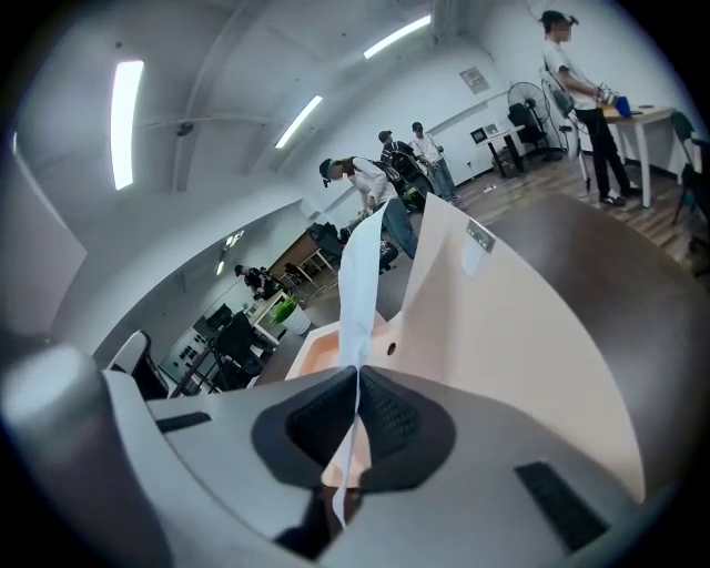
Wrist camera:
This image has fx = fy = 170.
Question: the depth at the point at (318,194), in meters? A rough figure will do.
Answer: 4.27 m or so.

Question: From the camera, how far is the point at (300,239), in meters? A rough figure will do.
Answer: Approximately 5.42 m.

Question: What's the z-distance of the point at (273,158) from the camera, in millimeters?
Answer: Estimated at 3393 mm.

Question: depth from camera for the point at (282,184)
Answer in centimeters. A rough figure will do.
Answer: 385 cm from the camera.

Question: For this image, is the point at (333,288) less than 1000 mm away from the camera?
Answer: No

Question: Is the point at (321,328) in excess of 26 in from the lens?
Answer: No

